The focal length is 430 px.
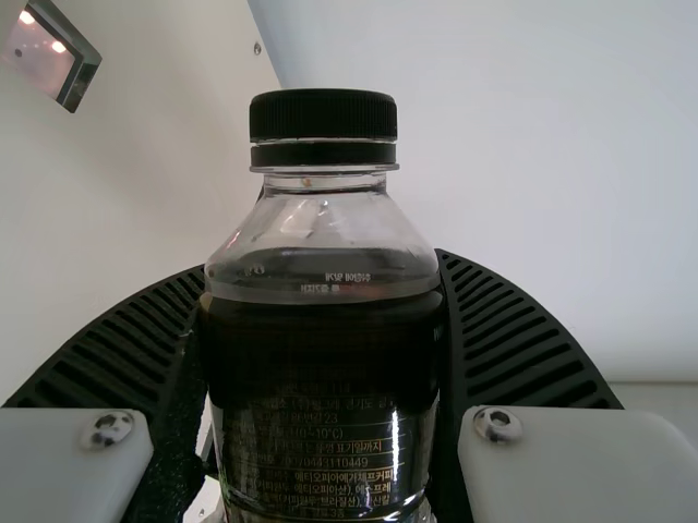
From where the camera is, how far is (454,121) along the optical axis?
619mm

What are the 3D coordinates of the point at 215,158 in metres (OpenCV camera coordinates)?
(-0.165, -0.119, 0.523)

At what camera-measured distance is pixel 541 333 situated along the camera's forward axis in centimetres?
8.9

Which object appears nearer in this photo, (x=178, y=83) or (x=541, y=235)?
(x=178, y=83)

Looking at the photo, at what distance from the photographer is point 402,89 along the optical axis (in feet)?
1.96

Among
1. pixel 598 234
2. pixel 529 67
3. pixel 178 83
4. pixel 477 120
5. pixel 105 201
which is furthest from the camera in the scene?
pixel 598 234

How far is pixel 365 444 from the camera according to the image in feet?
0.30

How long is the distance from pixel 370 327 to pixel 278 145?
0.153ft

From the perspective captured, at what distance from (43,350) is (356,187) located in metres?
0.35

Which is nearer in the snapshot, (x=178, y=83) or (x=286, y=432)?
(x=286, y=432)

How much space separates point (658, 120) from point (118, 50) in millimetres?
610

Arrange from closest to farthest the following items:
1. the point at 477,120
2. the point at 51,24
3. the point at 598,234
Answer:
the point at 51,24 < the point at 477,120 < the point at 598,234

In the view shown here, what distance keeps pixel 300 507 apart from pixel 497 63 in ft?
1.82

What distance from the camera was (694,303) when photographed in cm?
81.6

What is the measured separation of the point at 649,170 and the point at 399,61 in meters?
0.39

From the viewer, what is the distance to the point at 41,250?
310mm

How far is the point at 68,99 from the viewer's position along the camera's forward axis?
0.31 meters

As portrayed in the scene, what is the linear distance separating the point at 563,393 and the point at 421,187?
0.68 m

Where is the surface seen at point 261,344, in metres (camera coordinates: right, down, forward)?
(-0.018, 0.019, 0.088)

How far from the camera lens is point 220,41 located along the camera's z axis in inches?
18.75

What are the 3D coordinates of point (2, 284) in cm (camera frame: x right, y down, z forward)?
(-23.6, 2.0, 28.7)

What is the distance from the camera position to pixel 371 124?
9.9cm

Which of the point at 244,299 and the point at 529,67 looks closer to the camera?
the point at 244,299
